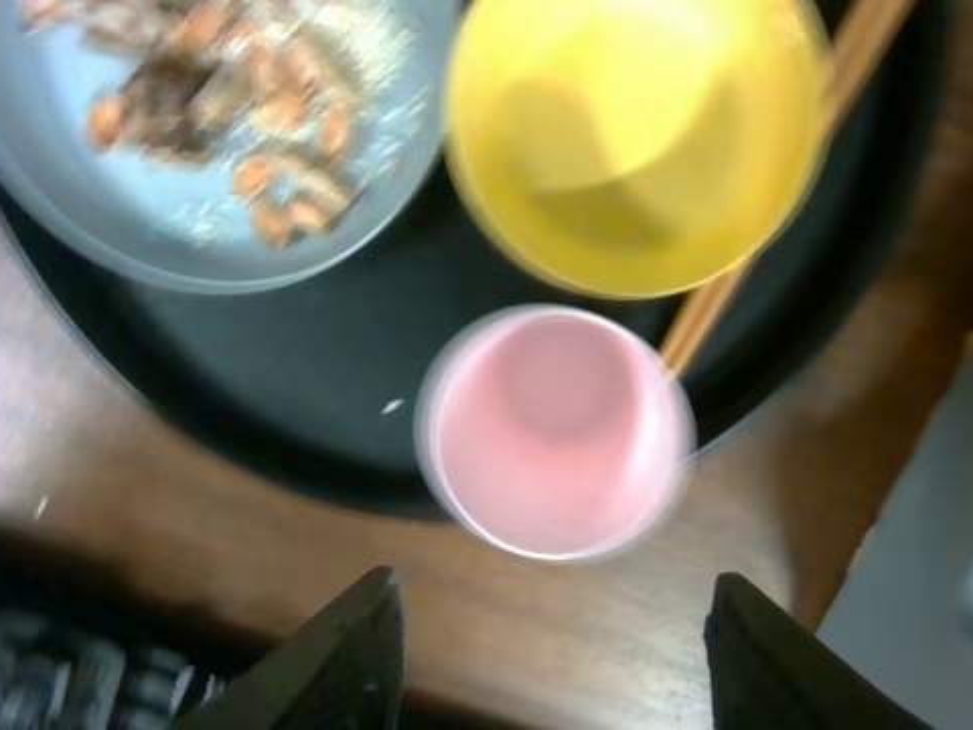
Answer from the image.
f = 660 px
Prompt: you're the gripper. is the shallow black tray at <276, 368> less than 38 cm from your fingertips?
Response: yes

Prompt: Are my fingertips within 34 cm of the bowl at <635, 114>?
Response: yes

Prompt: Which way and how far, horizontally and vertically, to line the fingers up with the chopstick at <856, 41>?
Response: right: 10.8 cm / up: 7.9 cm

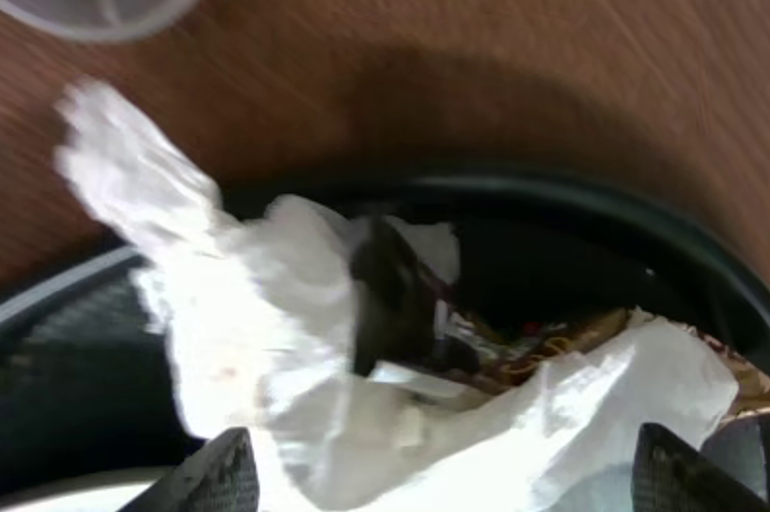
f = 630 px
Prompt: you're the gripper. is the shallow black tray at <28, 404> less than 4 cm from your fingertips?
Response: no

